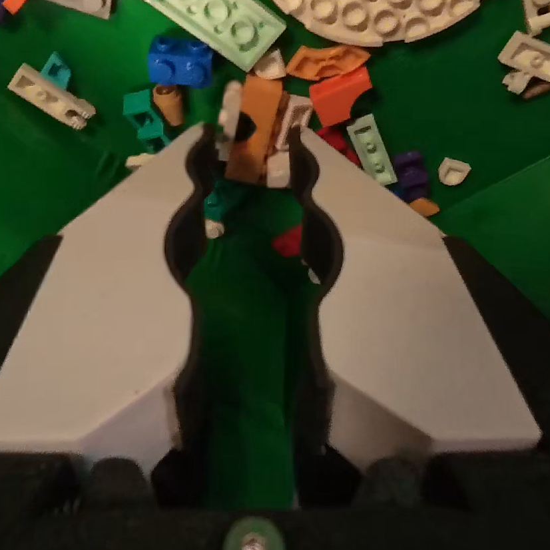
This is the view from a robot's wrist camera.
Need the closer of the spot at x=353, y=243 and the spot at x=200, y=447 to the camera.
(A) the spot at x=353, y=243 (B) the spot at x=200, y=447
A

i need the depth for the spot at x=476, y=239
(A) 10.8cm (B) 16.3cm
B

Check which of the spot at x=17, y=112 and the spot at x=2, y=487 is farther from the camera.
(A) the spot at x=17, y=112 (B) the spot at x=2, y=487
A

Kindly provide the distance between the spot at x=200, y=447 and the spot at x=353, y=243.
(A) 4.9cm (B) 7.8cm
B

what is distance of the spot at x=326, y=457 to the camera
(A) 15.7cm (B) 5.2cm (C) 9.1cm
A

Compute the norm of the vector from the spot at x=326, y=457 to the spot at x=17, y=112.
(A) 12.6cm (B) 23.3cm (C) 43.2cm (D) 79.9cm
A

How far is the spot at x=2, y=487 located from the spot at x=476, y=239?
(A) 13.9cm (B) 9.7cm
A

